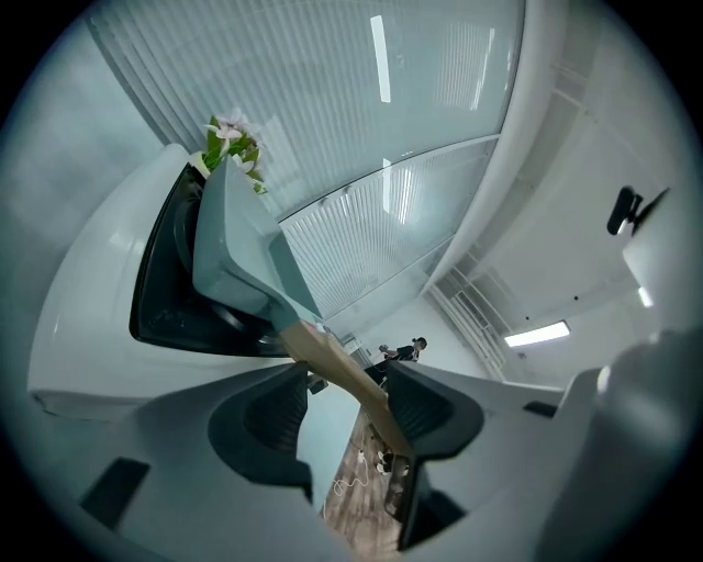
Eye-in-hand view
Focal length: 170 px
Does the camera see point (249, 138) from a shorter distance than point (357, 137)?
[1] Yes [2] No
[1] Yes
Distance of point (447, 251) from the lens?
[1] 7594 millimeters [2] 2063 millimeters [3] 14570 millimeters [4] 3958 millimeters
[2] 2063 millimeters
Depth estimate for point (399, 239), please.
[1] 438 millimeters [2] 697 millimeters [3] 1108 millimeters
[3] 1108 millimeters
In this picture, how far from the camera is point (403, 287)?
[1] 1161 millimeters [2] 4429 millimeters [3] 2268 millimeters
[3] 2268 millimeters
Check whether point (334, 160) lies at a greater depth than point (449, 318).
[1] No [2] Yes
[1] No
